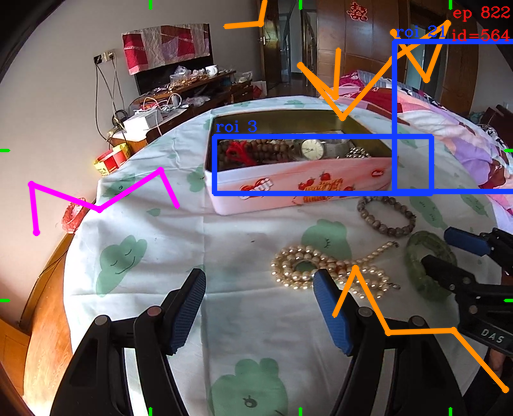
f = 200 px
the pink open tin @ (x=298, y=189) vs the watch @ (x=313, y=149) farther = The watch
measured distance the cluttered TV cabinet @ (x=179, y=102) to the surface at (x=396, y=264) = 1333 millimeters
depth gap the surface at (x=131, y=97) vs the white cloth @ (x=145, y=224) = 851 millimeters
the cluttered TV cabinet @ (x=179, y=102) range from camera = 1019 millimeters
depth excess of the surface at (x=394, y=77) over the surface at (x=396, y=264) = 1585 millimeters
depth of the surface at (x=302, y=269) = 137 millimeters
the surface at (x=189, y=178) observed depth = 219 millimeters
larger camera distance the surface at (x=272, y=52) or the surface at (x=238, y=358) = The surface at (x=272, y=52)
